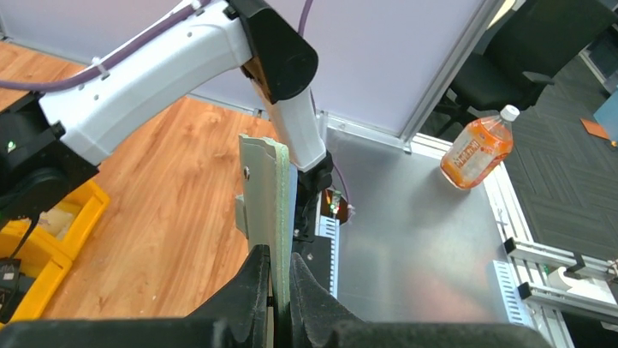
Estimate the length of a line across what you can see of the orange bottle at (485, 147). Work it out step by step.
True size: about 10.2 cm
Endpoints: (466, 127), (499, 161)
Size in the image = sqrt((499 - 466)^2 + (161 - 127)^2) = 47 px
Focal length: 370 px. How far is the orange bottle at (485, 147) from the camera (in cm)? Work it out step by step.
Distance = focal length * true size / size in the image = 370 * 10.2 / 47 = 80.3 cm
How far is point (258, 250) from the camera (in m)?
0.139
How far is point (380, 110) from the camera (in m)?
0.905
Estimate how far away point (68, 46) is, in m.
0.882
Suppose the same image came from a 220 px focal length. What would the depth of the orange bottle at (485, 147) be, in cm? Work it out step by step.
Distance = focal length * true size / size in the image = 220 * 10.2 / 47 = 47.7 cm
